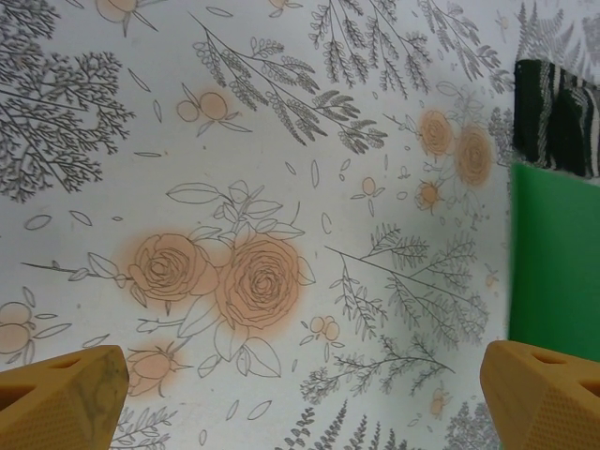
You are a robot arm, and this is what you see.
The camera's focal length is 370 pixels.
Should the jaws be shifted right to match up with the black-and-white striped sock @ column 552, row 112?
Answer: Yes
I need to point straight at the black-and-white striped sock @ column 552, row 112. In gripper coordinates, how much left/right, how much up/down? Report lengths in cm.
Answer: right: 19.8 and up: 2.8
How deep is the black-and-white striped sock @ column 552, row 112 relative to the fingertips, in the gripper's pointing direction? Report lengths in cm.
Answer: 23.1
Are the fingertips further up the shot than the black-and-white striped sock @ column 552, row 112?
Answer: No
